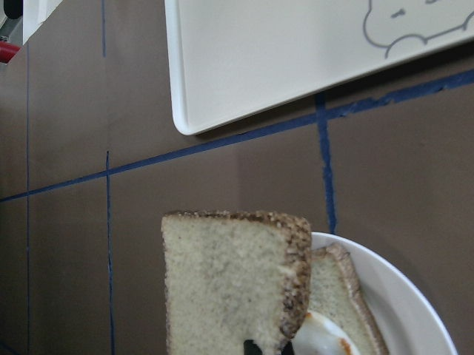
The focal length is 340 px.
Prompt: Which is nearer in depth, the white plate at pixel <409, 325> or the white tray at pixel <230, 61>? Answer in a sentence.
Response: The nearer one is the white plate.

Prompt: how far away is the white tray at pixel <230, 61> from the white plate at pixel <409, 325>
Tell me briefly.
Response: Roughly 31.5 centimetres.

